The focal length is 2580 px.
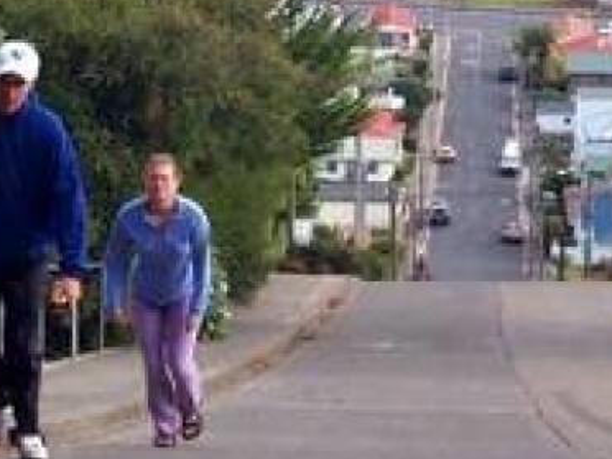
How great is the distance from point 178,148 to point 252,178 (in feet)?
9.22

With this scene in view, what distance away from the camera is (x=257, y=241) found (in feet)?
115

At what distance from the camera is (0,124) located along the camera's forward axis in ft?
33.1

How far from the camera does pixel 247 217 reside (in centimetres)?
3362

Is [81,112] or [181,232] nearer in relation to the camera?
[181,232]

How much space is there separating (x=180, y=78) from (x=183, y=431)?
16860mm

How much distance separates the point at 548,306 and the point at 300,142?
353 inches

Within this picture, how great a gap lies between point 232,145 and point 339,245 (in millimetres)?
28578

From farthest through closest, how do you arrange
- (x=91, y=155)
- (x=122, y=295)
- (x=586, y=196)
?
(x=586, y=196)
(x=91, y=155)
(x=122, y=295)

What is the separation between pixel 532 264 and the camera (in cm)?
7011

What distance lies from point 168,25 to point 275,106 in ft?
8.13

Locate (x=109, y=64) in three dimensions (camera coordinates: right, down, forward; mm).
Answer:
(-2276, -1904, 29834)

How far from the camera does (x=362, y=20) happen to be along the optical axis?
54.6 metres

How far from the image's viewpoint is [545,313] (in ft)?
130

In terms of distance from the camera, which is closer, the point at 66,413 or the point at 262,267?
the point at 66,413

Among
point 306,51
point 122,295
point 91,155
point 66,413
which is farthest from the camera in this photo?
point 306,51

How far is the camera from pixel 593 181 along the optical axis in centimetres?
7700

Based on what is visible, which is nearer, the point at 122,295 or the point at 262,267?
the point at 122,295

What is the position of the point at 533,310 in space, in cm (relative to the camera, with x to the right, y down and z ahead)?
(358, 127, 4058)

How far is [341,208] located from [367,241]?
9.49 metres

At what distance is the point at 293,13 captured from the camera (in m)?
43.2

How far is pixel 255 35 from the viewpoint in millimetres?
32637

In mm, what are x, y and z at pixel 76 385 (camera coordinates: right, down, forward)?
(-1581, 1076, 17836)
